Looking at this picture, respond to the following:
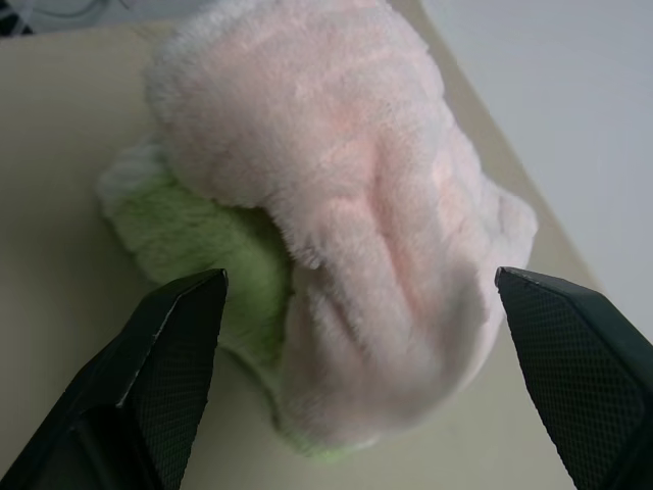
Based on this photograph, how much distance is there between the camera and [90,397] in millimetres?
58

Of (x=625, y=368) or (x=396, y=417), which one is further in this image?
(x=396, y=417)

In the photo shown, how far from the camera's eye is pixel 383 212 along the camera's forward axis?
87 millimetres

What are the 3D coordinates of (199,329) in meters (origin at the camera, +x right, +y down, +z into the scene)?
(-0.026, 0.017, 0.083)

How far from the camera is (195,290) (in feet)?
0.273

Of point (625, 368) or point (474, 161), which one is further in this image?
point (474, 161)

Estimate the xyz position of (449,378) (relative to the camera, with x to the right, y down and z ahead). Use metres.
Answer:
(0.030, 0.032, 0.098)

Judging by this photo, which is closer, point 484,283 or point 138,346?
point 138,346

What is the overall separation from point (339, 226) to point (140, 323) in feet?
0.136

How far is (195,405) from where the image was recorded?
0.260 ft

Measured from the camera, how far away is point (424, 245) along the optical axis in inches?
3.56

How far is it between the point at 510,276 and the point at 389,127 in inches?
1.75

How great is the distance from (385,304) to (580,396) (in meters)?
0.039

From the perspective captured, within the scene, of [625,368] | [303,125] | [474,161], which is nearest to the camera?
[625,368]

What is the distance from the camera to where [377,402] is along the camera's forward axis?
3.78 inches

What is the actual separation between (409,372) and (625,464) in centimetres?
4.1

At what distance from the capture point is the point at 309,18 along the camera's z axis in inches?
3.43

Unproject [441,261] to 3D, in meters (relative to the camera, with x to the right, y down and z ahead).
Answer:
(0.026, 0.003, 0.093)

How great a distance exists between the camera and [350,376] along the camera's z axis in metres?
0.091

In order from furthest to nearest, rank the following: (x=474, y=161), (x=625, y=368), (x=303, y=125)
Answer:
(x=474, y=161) > (x=303, y=125) > (x=625, y=368)

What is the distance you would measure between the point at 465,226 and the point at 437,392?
0.043 m

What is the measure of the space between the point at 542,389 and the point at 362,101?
73mm

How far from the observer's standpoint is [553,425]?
0.262 feet
